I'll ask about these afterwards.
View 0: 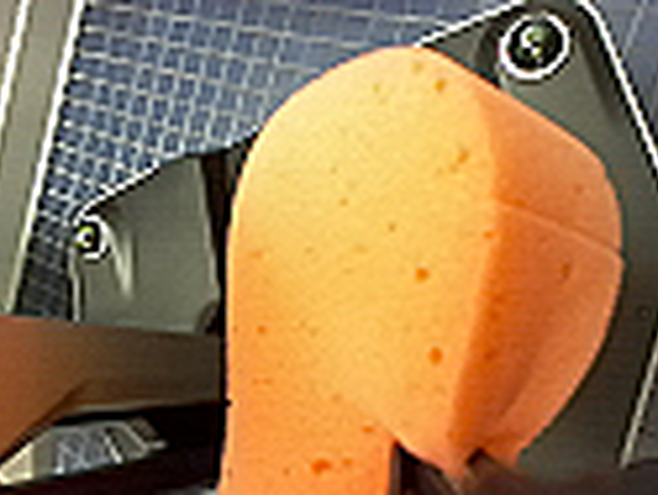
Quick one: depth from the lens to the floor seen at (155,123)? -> about 0.924 m
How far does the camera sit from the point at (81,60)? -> about 1.012 m
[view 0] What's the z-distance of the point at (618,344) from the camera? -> about 0.337 m
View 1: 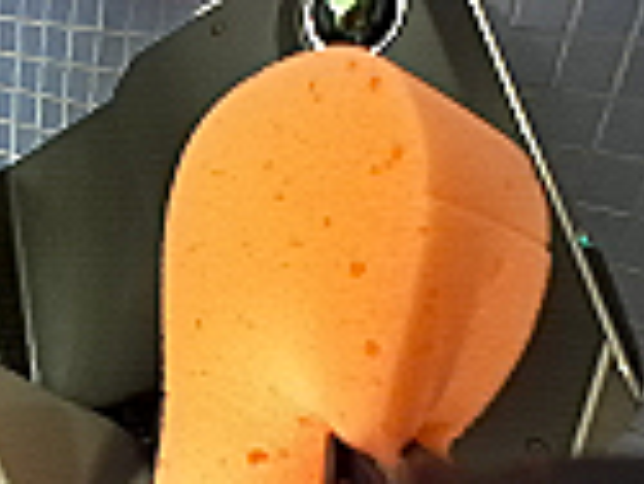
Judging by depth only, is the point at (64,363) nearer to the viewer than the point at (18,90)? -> yes
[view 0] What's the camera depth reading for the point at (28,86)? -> about 0.977 m
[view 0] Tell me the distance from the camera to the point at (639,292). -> about 0.333 m
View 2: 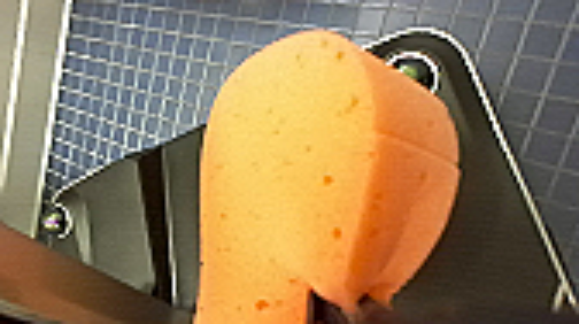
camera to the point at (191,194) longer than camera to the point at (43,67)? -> no
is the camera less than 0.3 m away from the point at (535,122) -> no
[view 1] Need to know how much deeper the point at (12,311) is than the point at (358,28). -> about 0.142 m
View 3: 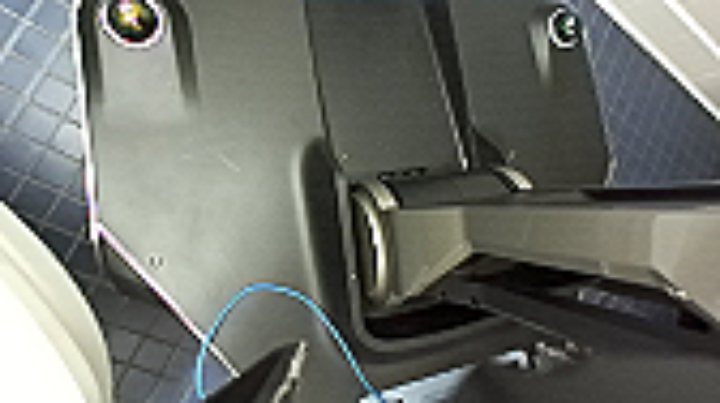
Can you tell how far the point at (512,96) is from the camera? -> about 0.511 m
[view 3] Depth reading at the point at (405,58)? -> about 0.505 m
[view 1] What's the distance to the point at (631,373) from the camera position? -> about 0.212 m
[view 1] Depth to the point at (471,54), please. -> about 0.226 m
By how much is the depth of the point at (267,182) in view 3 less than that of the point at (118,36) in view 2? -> 0.402 m
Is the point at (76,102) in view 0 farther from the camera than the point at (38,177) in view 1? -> yes
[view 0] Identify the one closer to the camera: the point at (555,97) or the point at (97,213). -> the point at (555,97)
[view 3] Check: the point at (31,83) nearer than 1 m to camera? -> yes
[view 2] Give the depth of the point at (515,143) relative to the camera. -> about 0.479 m
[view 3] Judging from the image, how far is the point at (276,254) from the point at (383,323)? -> about 0.140 m
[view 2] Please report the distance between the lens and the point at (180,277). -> about 0.413 m
